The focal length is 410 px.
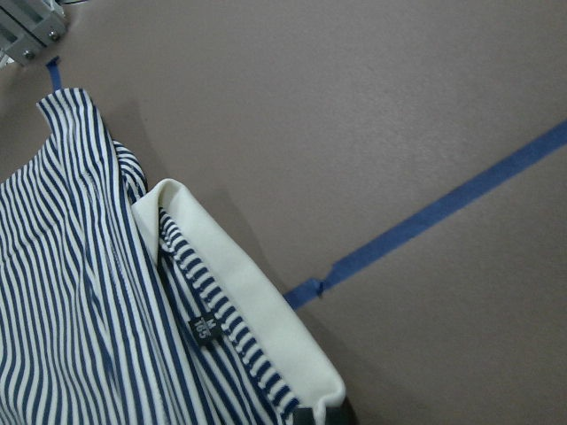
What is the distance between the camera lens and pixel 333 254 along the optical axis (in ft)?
0.654

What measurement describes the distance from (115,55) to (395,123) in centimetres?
27.5

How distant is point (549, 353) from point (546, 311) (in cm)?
1.6

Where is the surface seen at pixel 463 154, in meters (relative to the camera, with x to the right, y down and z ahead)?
(0.086, -0.027, 0.196)

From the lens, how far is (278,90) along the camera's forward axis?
10.47 inches

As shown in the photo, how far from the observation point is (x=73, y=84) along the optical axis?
0.374 m

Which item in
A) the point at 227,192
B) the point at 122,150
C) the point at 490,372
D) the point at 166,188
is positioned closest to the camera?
the point at 490,372

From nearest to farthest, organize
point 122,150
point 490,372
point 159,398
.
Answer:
point 490,372
point 159,398
point 122,150

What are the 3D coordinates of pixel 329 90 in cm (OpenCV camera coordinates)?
(2.7, -7.3, 24.9)

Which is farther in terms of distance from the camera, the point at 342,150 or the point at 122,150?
the point at 122,150

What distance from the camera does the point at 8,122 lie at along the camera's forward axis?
15.48 inches

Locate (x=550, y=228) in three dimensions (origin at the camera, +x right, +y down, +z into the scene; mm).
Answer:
(109, 7, 167)

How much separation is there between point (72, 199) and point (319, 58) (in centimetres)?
18.7

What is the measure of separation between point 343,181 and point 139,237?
0.113 m

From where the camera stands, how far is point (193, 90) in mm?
301

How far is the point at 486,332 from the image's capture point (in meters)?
0.159

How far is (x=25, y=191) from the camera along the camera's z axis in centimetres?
29.9

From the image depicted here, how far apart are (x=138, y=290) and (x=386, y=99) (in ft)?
0.552

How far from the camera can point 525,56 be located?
8.12 inches

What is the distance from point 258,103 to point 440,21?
0.391 feet

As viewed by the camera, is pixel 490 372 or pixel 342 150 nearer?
pixel 490 372

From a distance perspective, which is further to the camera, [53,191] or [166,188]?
[53,191]

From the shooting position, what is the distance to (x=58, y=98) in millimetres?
311
